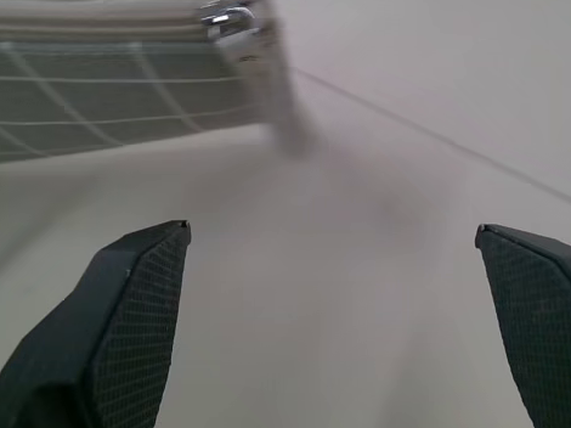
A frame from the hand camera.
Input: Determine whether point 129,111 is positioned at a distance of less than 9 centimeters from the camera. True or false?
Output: false
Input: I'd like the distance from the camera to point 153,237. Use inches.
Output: ~3.4 inches
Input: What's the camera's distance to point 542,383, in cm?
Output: ~7.6 centimeters
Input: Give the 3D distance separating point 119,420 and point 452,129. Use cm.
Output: ~25.6 centimeters
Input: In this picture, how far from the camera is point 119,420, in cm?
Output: ~6.4 centimeters
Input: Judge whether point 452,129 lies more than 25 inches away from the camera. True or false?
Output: false
